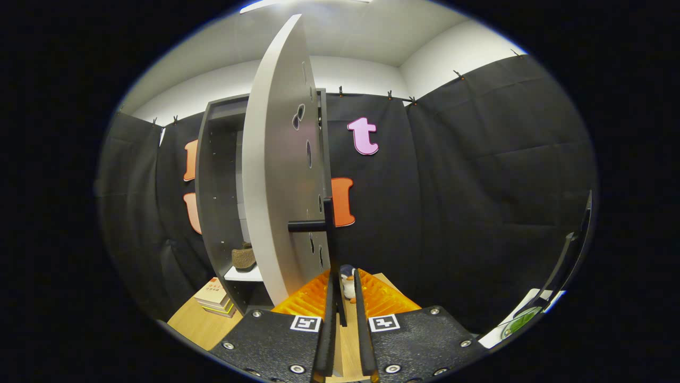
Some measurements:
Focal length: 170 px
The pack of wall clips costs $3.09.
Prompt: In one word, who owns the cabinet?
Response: Unknown

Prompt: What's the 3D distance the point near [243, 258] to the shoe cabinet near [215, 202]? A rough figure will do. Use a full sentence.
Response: The distance of the point near [243, 258] from the shoe cabinet near [215, 202] is about 21 cm.

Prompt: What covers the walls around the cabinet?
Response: Black fabric

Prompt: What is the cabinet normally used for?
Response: Storing things

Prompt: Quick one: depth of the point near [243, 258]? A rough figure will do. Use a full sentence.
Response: Seen from the camera, the point near [243, 258] lies at a depth of 42 cm.

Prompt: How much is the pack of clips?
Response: $3.09

